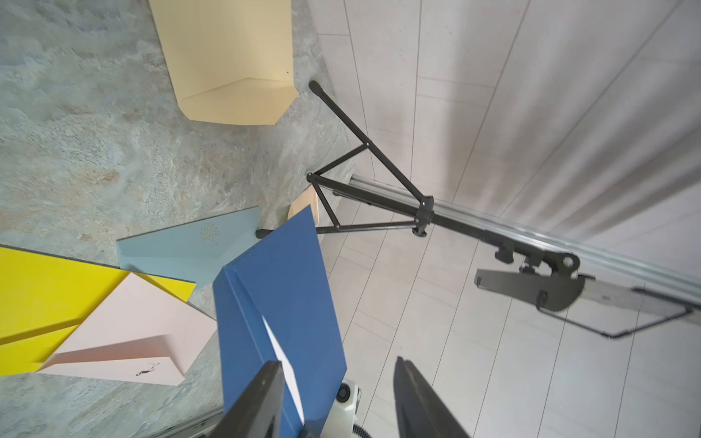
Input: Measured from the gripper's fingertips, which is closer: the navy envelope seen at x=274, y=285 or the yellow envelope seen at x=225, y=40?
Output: the navy envelope
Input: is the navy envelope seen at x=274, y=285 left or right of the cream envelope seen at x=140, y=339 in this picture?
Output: right
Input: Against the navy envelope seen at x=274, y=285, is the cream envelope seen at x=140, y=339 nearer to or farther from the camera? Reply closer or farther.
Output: farther
